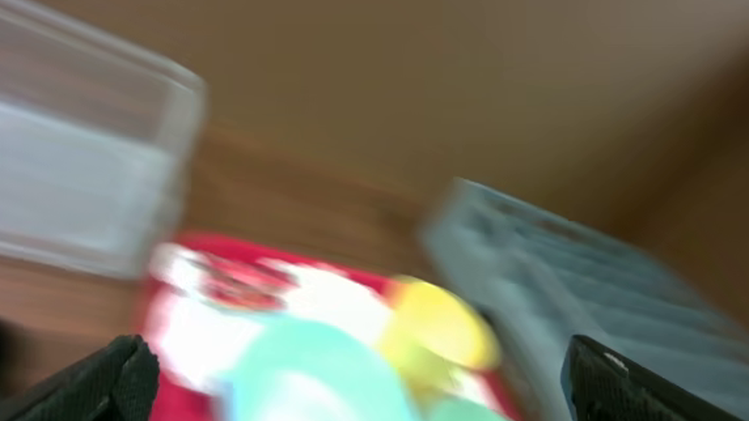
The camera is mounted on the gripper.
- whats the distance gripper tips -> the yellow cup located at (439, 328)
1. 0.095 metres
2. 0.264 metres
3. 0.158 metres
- 2
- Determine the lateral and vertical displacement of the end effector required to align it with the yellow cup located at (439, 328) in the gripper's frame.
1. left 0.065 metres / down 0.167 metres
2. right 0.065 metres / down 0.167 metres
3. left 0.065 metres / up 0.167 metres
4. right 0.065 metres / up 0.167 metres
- 2
